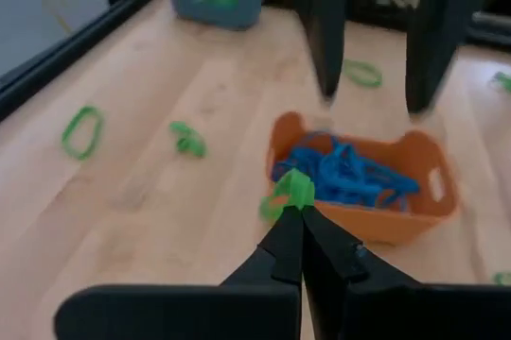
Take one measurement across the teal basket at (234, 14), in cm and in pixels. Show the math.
Real size: about 13.0 cm
Opposite edges: (179, 15), (258, 15)
Apparent size = 258 - 179 = 79 px
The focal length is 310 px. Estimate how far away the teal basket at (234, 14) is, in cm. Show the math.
Depth = focal length * real size / apparent size = 310 * 13.0 / 79 = 51.0 cm
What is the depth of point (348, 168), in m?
0.283
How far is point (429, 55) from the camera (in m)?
0.121
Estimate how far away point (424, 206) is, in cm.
27.7
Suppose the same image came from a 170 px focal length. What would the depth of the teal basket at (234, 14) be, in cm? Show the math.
Depth = focal length * real size / apparent size = 170 * 13.0 / 79 = 28.0 cm
